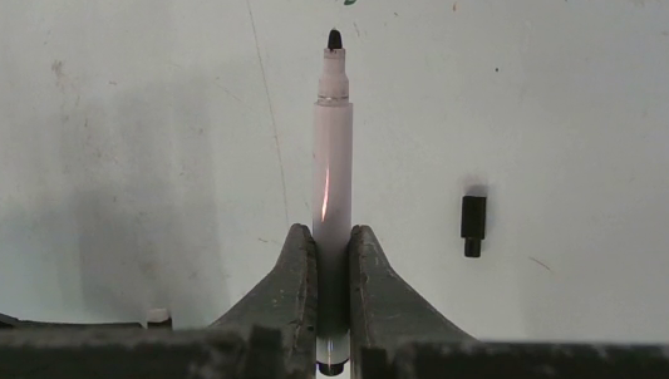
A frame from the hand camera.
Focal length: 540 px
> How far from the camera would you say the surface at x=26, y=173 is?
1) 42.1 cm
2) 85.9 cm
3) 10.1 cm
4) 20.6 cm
1) 42.1 cm
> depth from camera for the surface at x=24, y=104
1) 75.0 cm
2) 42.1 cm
2) 42.1 cm
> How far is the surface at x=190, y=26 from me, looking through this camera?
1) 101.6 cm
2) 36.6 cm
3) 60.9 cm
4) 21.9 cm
2) 36.6 cm
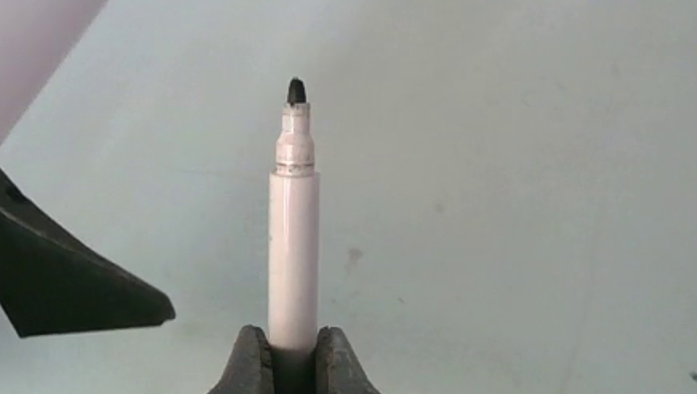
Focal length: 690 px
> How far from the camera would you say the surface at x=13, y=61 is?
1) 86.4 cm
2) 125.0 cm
1) 86.4 cm
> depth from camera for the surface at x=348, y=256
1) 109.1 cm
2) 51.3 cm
2) 51.3 cm
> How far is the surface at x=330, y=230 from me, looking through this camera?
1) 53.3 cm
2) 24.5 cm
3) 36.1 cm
1) 53.3 cm
